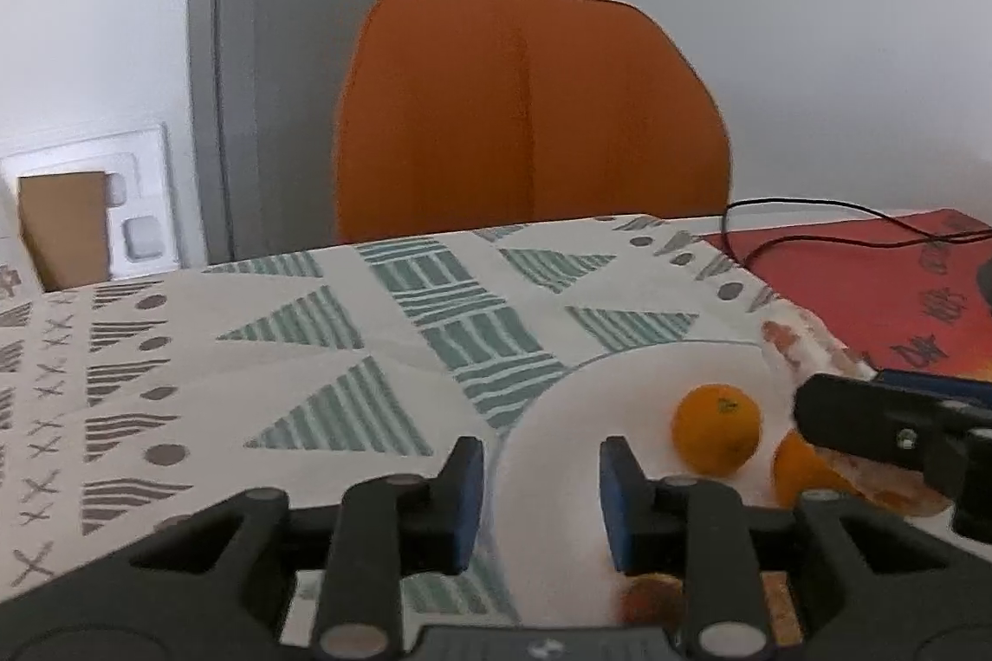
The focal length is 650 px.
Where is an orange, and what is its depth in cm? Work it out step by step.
Position in the image: (716, 426)
Edge pixels: (671, 430), (761, 430)
Size in the image = 761 − 671 = 90 px
Real size ≈ 3.7 cm
Distance from the camera = focal length × real size / size in the image = 650 × 3.7 / 90 = 26.7 cm
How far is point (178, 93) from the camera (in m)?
1.271
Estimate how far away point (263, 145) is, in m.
1.432
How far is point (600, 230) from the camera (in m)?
0.477
